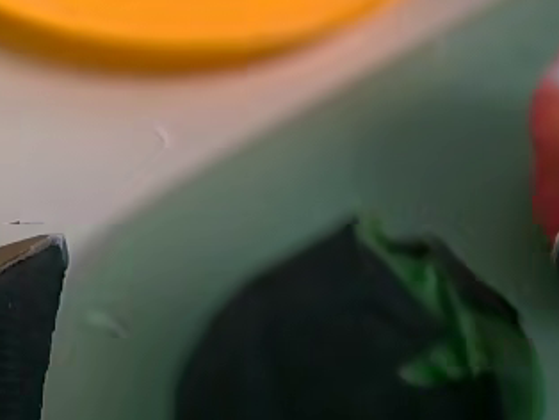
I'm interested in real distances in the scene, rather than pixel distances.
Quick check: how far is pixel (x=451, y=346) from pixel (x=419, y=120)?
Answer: 113mm
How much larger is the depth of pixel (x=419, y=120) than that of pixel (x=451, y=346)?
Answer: 103mm
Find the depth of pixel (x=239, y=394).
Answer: 104mm
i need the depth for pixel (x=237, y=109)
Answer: 201mm
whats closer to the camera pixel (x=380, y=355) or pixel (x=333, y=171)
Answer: Pixel (x=380, y=355)
